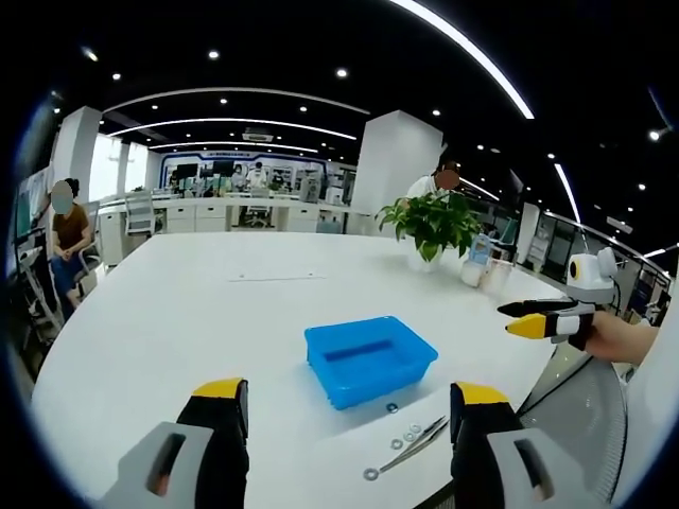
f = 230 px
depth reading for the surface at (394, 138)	8.5 feet
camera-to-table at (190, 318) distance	1.1 feet
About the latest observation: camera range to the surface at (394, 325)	1.2 feet
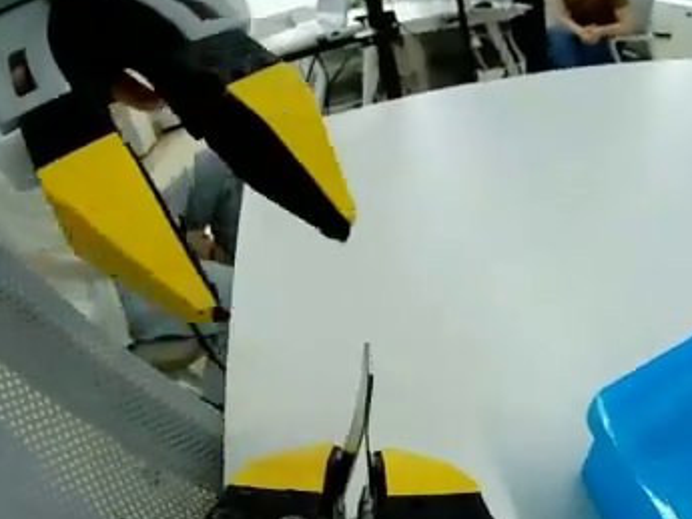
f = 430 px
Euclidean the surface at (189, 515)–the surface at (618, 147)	1.5 feet
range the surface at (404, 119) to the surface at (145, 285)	1.6 feet
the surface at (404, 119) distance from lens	1.7 feet
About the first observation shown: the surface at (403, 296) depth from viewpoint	2.0 feet
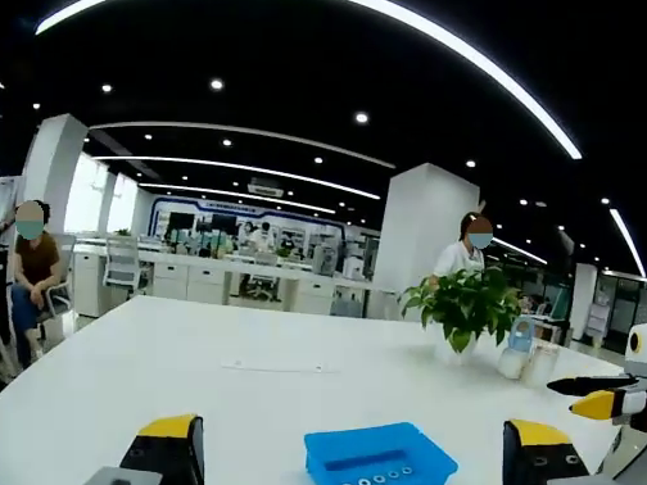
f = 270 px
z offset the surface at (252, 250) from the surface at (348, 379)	14.6 feet
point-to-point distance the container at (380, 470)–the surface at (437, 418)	0.7 feet
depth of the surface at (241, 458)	0.8 feet
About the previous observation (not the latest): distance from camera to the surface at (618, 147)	1.2 feet
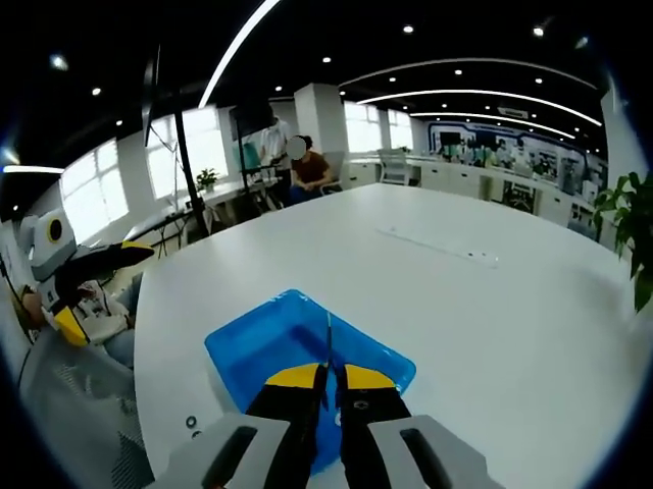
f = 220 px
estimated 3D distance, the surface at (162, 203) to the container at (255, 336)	13.9 feet
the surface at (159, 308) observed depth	1.0 feet
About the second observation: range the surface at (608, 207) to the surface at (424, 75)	8.2 feet
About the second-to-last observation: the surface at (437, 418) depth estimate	1.3 feet
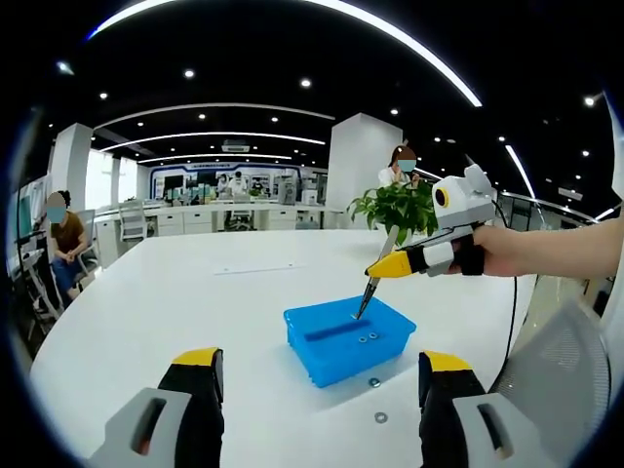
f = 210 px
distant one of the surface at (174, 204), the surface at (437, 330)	the surface at (174, 204)
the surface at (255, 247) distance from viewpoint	2.6 feet
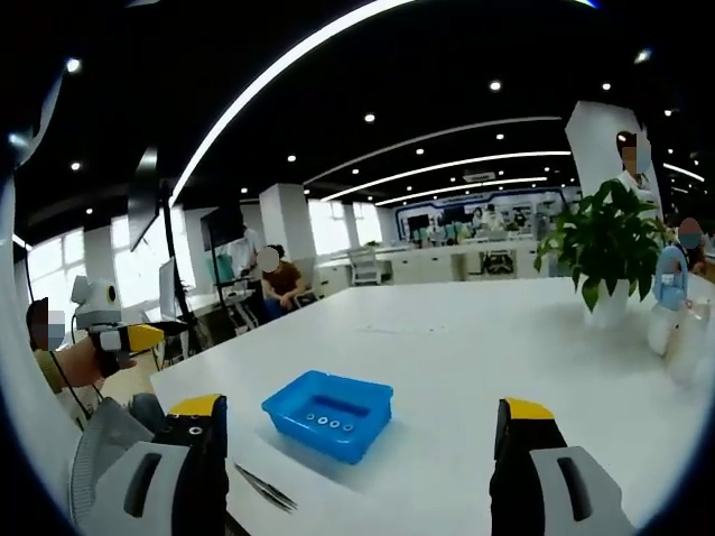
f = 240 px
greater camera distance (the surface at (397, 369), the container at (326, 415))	the surface at (397, 369)
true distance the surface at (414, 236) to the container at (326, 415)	17.1 feet
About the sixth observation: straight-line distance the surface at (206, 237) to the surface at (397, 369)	6.9 feet
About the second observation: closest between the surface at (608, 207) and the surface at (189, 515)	the surface at (189, 515)
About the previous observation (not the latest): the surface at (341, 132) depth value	10.3 feet
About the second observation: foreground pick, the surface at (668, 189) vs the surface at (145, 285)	the surface at (145, 285)
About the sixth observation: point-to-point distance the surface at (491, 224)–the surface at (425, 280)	9.5 feet
